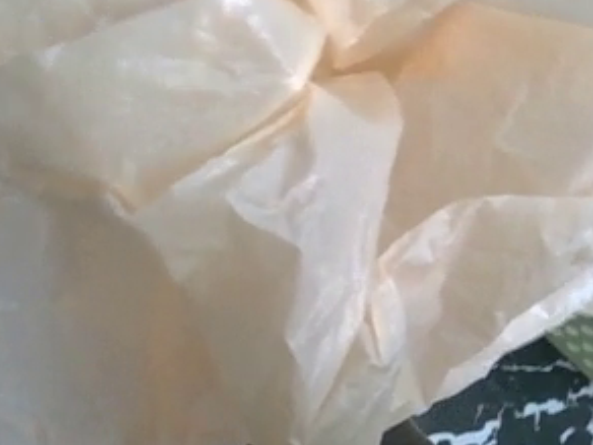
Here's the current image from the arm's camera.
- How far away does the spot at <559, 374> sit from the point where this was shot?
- 53.0 cm.
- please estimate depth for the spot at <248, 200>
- 9.6 cm.
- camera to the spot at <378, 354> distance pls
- 9.7 cm.
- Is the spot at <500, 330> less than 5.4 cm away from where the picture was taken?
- No.
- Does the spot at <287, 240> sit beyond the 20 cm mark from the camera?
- No.
